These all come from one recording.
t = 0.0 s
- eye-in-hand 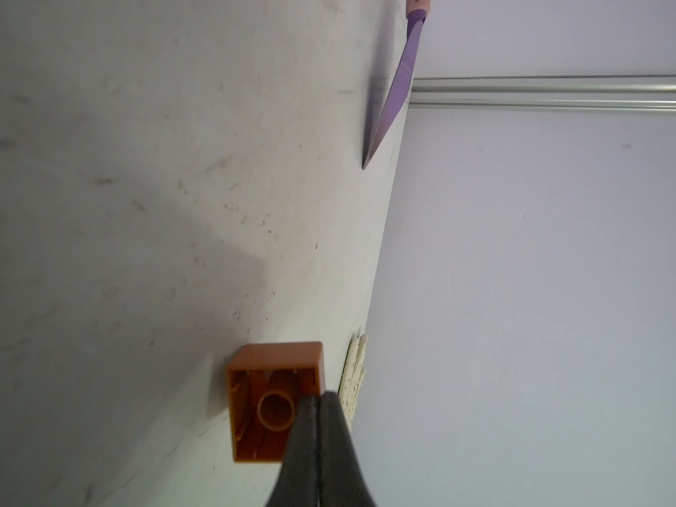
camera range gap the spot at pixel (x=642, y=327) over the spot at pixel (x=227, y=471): 285 millimetres.
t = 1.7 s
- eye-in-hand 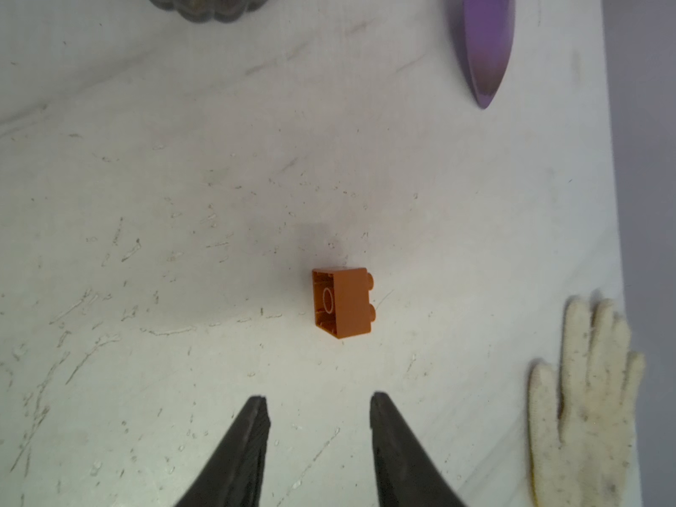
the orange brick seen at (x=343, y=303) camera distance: 144 millimetres.
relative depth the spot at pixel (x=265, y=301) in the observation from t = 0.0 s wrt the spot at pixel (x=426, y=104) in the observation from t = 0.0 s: -354 millimetres.
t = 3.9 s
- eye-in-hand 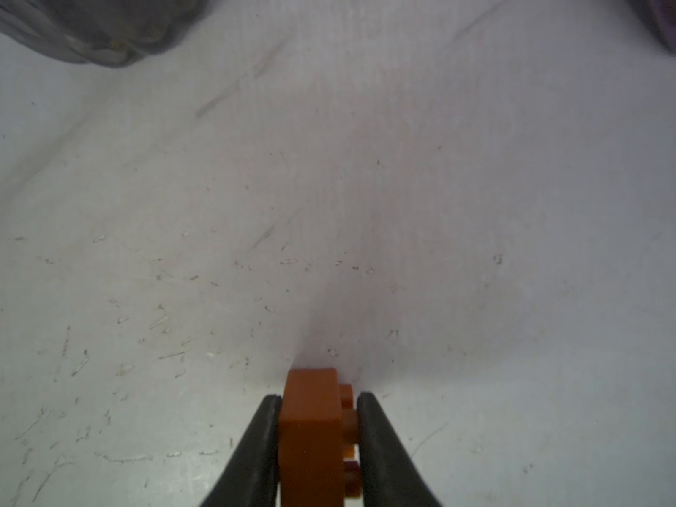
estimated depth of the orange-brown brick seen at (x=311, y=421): 77 millimetres.
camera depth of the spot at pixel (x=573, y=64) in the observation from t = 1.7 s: 290 millimetres.
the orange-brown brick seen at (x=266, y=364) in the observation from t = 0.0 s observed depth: 94 millimetres.
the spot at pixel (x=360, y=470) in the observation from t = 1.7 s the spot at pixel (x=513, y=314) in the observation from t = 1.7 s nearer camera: The spot at pixel (x=360, y=470) in the observation from t = 1.7 s.
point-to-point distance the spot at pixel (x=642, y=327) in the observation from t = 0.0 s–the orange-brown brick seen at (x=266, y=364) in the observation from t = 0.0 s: 522 millimetres.
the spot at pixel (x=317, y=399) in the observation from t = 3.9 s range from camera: 89 millimetres.
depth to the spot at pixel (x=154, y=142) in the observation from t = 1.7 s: 135 millimetres.
